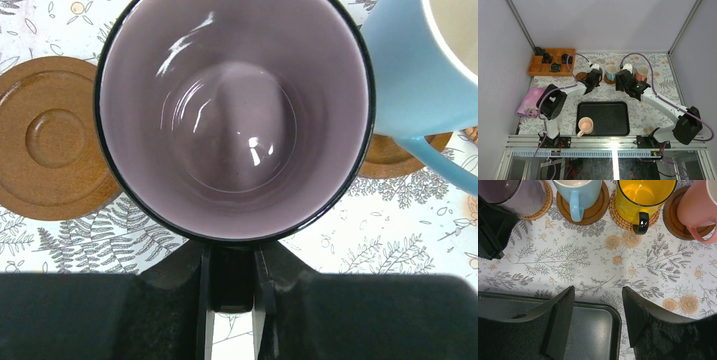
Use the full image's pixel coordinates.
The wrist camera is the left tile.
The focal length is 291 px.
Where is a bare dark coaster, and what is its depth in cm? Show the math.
Position in the image: (53, 138)
Endpoints: (59, 57), (59, 219)
Span in the image = 219 − 57 = 162 px
Real span ≈ 10.8 cm
Distance = focal length × real span / span in the image = 291 × 10.8 / 162 = 19.4 cm
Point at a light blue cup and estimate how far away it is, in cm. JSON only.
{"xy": [417, 60], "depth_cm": 10.9}
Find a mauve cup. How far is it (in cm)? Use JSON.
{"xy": [236, 112], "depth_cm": 12.6}
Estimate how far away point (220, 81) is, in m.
0.123
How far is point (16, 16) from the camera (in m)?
0.203
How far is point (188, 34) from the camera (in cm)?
10.4
